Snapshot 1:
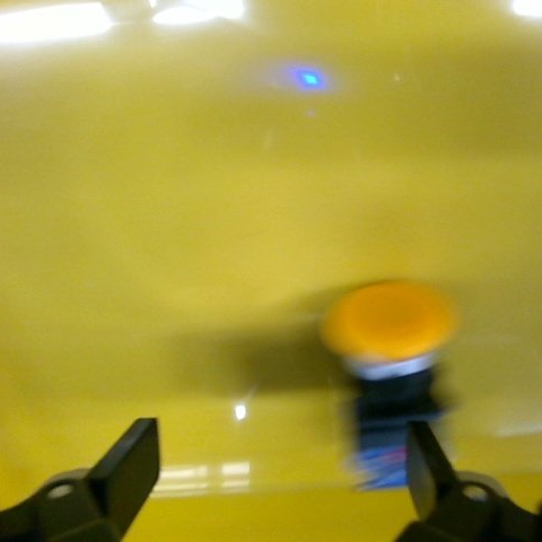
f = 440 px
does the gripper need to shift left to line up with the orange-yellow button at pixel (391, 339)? no
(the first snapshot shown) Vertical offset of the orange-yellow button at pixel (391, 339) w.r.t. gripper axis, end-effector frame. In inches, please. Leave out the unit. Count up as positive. 1.5
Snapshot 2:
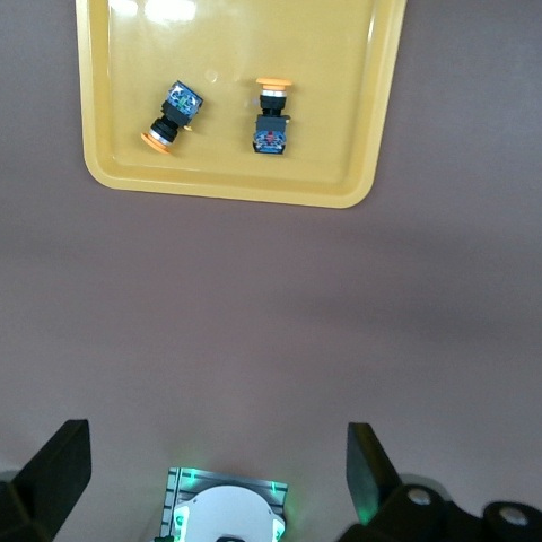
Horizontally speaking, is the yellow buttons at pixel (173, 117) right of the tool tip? no
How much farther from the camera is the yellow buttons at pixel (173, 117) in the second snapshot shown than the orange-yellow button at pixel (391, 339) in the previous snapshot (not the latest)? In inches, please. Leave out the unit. 13.2
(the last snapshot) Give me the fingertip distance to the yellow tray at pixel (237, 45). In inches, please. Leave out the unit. 17.5
